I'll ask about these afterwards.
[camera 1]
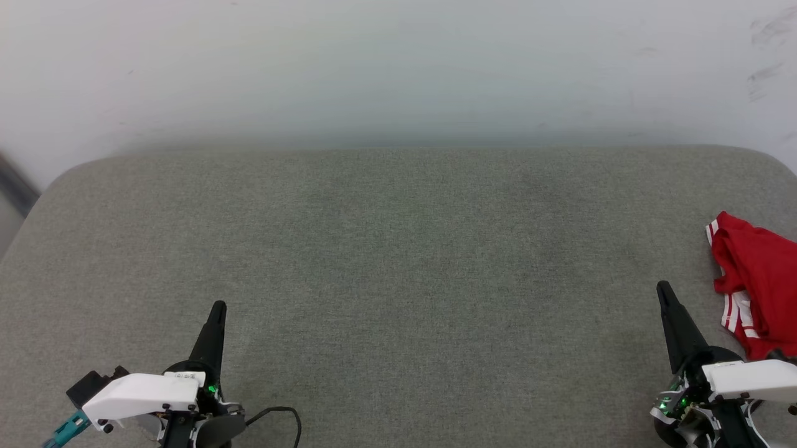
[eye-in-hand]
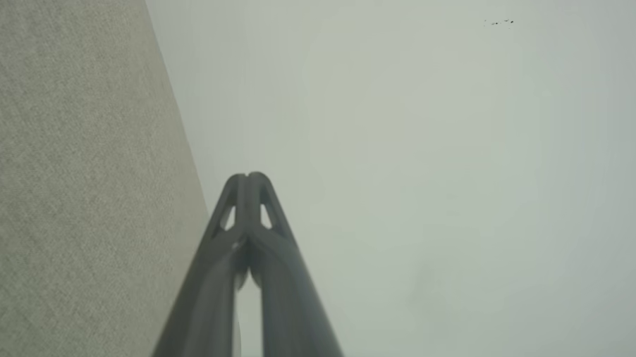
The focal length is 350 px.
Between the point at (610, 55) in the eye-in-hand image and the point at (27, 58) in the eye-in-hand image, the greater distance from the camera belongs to the point at (610, 55) in the eye-in-hand image.
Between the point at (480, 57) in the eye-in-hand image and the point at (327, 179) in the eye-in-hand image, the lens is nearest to the point at (480, 57) in the eye-in-hand image.
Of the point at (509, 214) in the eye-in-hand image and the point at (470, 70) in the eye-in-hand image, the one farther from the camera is the point at (509, 214) in the eye-in-hand image.
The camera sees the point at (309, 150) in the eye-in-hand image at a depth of 28.2 in.
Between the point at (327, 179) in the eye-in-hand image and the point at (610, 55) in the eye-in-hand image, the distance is 21.3 in.
